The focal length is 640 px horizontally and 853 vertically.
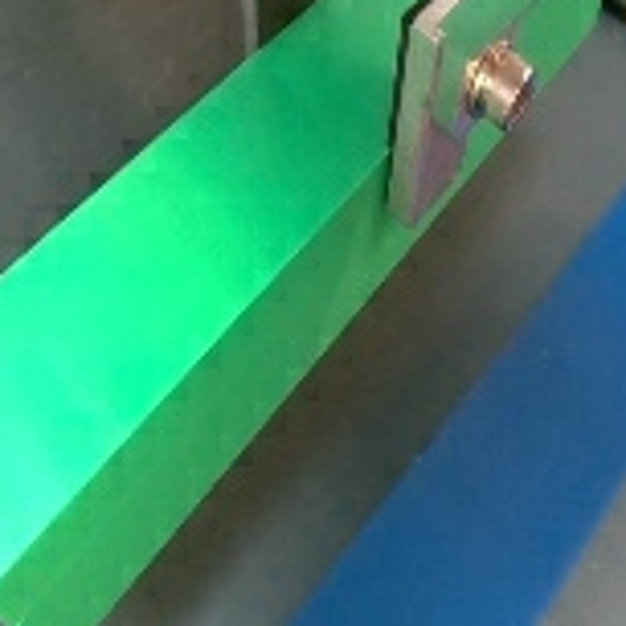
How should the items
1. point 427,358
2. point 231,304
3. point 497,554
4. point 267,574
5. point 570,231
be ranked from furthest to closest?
point 570,231 > point 427,358 > point 267,574 > point 497,554 > point 231,304

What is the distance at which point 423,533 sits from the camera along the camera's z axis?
0.149m

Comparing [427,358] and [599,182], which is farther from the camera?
[599,182]

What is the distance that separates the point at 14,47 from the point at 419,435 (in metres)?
0.148

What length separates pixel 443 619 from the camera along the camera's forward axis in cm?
14.1

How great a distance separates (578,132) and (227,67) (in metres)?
0.140

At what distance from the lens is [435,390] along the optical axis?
0.675ft

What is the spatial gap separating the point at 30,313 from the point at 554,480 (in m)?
0.118

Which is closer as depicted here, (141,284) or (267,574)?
(141,284)

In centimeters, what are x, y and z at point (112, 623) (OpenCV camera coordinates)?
(-5.5, 6.3, 17.9)

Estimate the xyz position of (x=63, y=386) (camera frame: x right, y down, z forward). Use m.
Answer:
(-0.041, 0.009, 0.106)

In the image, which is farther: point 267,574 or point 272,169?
point 267,574

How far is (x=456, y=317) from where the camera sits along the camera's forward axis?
0.711 feet

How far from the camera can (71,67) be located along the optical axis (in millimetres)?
188

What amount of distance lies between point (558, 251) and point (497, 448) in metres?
0.091

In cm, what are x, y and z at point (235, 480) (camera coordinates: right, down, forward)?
(-2.3, 3.7, 19.4)

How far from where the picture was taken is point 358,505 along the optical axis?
19.1 centimetres

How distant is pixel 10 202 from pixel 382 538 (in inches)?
4.92

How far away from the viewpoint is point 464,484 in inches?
6.06

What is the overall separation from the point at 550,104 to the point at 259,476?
16.3 centimetres

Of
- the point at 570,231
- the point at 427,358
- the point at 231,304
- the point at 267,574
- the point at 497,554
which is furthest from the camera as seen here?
the point at 570,231

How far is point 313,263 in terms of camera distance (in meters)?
0.124

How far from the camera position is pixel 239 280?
11.5 cm
